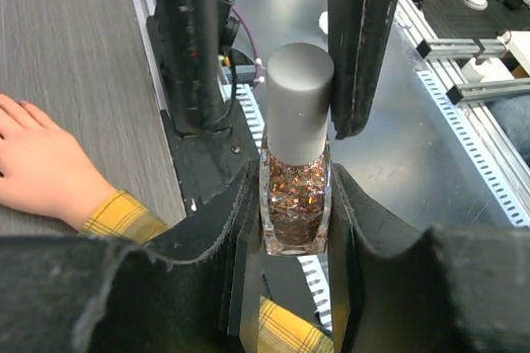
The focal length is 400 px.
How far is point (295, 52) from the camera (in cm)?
9.0
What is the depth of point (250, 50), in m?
0.608
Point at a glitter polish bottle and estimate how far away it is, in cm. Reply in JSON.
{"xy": [296, 160], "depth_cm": 10.2}
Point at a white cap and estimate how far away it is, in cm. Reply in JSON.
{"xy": [300, 67], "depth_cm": 8.7}
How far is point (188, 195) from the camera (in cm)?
43.6
